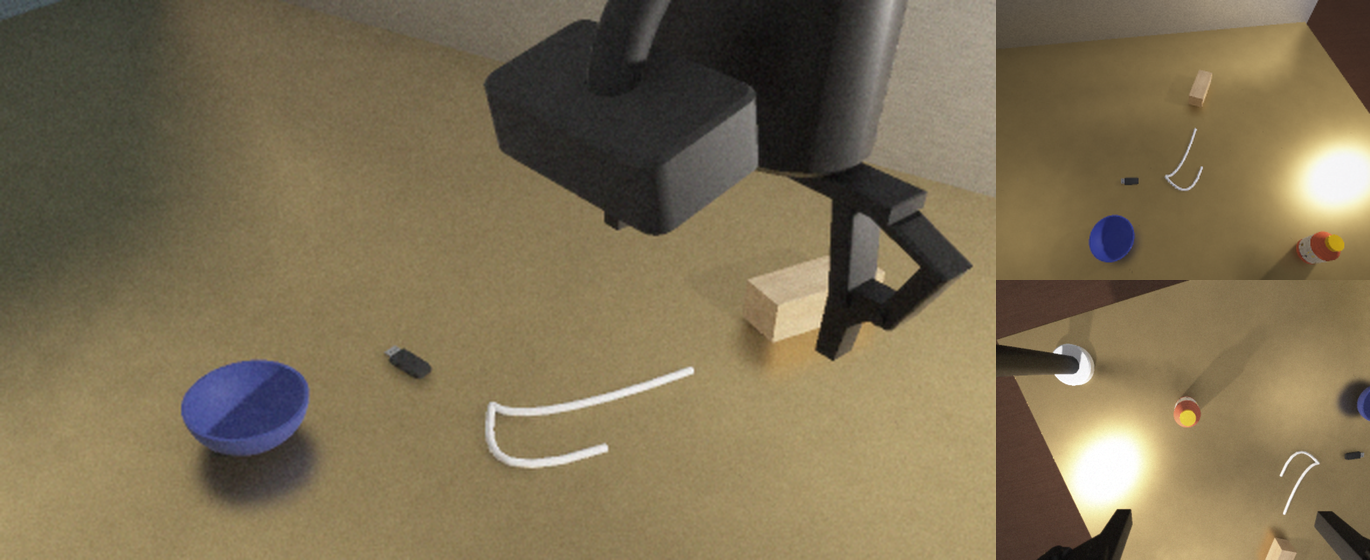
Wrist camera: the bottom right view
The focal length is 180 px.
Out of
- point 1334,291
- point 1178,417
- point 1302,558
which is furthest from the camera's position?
point 1302,558

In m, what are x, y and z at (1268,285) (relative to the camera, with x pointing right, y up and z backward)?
(0.183, 0.289, -0.391)

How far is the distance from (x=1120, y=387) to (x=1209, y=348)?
228 mm

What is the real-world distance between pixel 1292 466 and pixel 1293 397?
0.188 meters

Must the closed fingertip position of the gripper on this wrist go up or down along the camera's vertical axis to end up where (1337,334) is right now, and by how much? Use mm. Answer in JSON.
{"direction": "up", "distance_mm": 243}

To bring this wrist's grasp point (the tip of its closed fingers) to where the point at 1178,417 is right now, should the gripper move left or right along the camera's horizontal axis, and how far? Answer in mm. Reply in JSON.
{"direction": "left", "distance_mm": 29}

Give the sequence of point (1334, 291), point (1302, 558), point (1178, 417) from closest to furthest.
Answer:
point (1178, 417), point (1334, 291), point (1302, 558)

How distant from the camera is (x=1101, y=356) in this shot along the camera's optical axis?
0.424m

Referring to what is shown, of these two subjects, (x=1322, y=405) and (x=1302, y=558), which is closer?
(x=1322, y=405)

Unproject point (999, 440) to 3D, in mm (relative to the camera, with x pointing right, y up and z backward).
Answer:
(-1169, -128, -1158)

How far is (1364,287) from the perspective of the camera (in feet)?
1.288

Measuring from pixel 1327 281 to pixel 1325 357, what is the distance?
0.158 meters

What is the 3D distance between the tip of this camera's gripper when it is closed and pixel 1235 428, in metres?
0.394

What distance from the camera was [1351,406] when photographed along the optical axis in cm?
45.5

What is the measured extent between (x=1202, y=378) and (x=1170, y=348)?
100mm

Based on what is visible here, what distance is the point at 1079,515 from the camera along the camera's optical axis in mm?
1296

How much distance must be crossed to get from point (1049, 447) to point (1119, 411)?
0.213m

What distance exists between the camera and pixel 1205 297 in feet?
1.299

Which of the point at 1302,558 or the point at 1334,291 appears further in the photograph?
the point at 1302,558

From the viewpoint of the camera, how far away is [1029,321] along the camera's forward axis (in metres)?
0.996

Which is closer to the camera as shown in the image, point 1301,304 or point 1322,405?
point 1301,304

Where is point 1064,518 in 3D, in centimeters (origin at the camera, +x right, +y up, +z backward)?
(-84.9, -70.8, -130.3)

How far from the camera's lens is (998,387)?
1080 mm

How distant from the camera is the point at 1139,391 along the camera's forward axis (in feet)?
1.455

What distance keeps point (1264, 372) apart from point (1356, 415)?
0.267 meters

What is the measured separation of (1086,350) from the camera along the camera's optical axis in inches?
16.55

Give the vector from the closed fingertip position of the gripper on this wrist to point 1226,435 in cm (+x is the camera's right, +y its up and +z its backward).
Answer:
(9.2, 0.8, -38.1)
